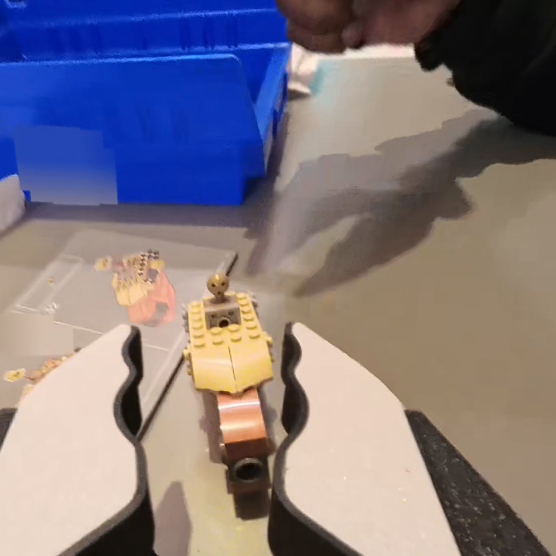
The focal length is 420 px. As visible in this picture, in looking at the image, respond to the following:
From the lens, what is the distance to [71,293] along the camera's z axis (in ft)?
0.870

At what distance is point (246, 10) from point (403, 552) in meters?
0.478

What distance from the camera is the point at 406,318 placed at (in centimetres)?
25.9

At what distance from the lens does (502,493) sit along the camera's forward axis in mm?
181

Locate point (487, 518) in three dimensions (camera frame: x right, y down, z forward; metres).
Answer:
(0.034, 0.040, 0.068)

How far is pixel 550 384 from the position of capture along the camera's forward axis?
0.741 ft

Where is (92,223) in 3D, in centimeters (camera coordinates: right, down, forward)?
(-14.9, -4.0, 33.2)

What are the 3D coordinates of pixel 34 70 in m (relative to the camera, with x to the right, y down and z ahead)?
(-0.158, -0.129, 0.283)

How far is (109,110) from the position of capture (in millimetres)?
298

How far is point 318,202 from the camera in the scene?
13.88 inches

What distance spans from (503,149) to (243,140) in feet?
0.749

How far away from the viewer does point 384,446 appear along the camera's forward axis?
82 millimetres

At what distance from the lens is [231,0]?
1.453 feet

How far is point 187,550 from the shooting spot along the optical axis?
6.01 inches
